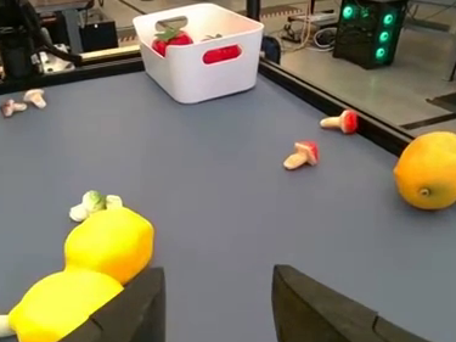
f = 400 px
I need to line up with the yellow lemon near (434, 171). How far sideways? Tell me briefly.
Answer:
From here, 0.185 metres right.
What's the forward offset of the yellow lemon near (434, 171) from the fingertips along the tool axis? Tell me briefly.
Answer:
0.197 metres more.
